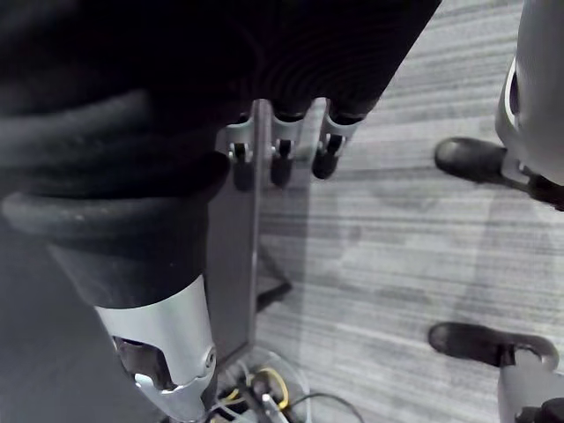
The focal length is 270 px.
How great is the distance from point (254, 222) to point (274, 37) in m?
0.420

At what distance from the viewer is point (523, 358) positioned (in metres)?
0.452

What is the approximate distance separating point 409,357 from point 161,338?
62.8 cm

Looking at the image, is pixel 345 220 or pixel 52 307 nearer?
pixel 52 307

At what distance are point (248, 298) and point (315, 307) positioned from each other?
0.835ft

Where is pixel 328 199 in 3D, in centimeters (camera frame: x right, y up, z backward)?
(12.4, 5.4, -63.5)

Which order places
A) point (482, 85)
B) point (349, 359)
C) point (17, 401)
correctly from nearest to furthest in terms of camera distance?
point (17, 401)
point (482, 85)
point (349, 359)

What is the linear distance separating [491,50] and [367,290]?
51.3cm

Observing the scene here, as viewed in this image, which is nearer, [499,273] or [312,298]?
[499,273]

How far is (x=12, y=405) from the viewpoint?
191 mm

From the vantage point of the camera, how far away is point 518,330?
1.538 feet

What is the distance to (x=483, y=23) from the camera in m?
0.477

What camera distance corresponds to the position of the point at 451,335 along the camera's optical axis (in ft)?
1.670

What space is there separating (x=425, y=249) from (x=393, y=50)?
0.554m

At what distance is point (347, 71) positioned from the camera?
0.069 m

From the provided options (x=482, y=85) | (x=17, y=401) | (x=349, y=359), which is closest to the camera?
(x=17, y=401)

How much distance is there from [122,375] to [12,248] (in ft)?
0.530

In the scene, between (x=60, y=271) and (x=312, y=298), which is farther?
(x=312, y=298)

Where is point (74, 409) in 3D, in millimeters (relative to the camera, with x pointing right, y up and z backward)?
(-179, -166, -230)

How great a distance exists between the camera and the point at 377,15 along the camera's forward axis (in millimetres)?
55

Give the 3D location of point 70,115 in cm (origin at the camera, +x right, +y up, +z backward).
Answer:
(-3.2, 1.6, -4.1)

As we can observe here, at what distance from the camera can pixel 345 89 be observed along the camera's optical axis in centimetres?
7.6

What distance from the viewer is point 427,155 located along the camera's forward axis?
1.738 ft
